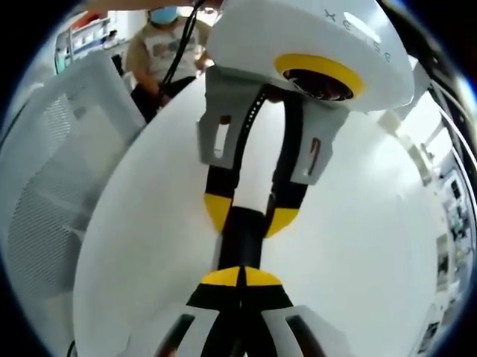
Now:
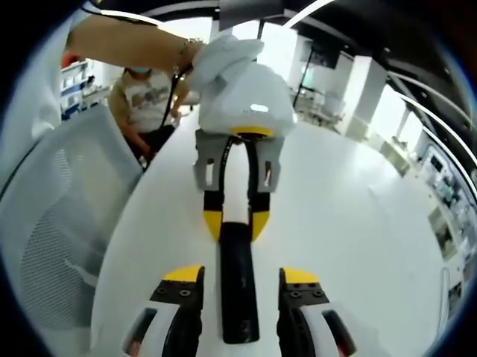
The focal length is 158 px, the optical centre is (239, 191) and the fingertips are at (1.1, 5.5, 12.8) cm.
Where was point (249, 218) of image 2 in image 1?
[268, 208]
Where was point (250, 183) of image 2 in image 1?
[280, 162]
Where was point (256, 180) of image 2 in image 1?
[293, 162]
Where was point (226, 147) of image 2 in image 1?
[256, 102]
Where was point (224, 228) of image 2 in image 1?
[231, 218]
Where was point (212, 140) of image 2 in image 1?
[233, 87]
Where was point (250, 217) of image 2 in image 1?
[269, 208]
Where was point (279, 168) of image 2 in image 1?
[329, 154]
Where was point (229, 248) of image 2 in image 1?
[233, 242]
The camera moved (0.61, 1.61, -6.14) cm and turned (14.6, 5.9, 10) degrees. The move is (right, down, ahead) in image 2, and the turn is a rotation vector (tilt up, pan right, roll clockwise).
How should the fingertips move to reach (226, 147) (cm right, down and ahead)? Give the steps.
In image 1: (256, 102)
Lens distortion: too large to triangulate
Depth by eye ≈ 15.7 cm
Right of the camera ≈ -1.2 cm
Down from the camera ≈ -4.5 cm
From the fingertips = (right, down, depth) - fingertips = (-1.2, -4.5, 15.7) - (1.1, 5.5, 12.8) = (-2.3, -10.0, 2.9) cm
Between the fingers? no
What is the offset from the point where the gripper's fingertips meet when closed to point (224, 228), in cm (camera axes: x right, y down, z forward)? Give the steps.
In image 1: (231, 218)
Lens distortion: small
Without the rotation = (231, 218) rotated by (-14.6, -5.9, -10) degrees = (222, 265)
Shift in y = 265 - 228 = 37 px
Pixels from centre = 265 - 191 = 74 px
Depth = (focal length · move down - pixels from centre · move ahead) / shift = (158 · 1.61 - 74 · (-6.14)) / 37 = (254.38 - (-454.36)) / 37 = 708.74 / 37 = 19.2 cm
Right of the camera = (x - centre x) · depth / focal length = (224 - 239) · 19.2 / 158 = -1.8 cm
Down from the camera = (y - centre y) · depth / focal length = (228 - 191) · 19.2 / 158 = 4.5 cm
From the fingertips = (right, down, depth) - fingertips = (-1.8, 4.5, 19.2) - (1.1, 5.5, 12.8) = (-2.9, -1.0, 6.4) cm
Between the fingers? no
